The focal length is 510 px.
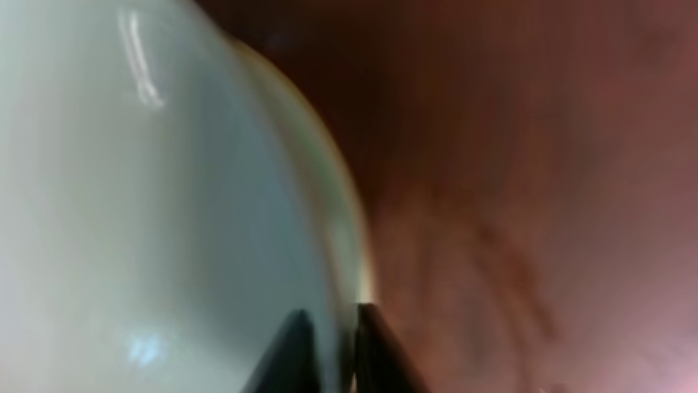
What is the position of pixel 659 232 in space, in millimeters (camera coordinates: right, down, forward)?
(89, 10, 153)

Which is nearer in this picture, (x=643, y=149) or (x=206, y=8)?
(x=643, y=149)

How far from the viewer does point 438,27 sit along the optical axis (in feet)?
0.547

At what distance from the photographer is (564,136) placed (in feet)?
0.519

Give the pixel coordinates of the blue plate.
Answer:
(56, 179)

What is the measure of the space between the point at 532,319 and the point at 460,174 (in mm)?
51

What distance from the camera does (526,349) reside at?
0.169m

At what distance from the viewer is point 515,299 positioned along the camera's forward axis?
169 millimetres

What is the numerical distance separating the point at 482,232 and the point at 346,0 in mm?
92

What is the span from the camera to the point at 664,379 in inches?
6.18

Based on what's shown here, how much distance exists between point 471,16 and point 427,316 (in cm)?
10.1

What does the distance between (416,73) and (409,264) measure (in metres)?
0.065

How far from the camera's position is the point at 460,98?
0.549 ft

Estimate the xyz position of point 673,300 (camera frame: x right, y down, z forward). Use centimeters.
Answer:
(9.3, 3.0, 15.4)

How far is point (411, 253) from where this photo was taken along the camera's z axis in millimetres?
179

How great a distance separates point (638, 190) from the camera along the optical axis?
153 millimetres

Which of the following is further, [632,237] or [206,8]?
[206,8]
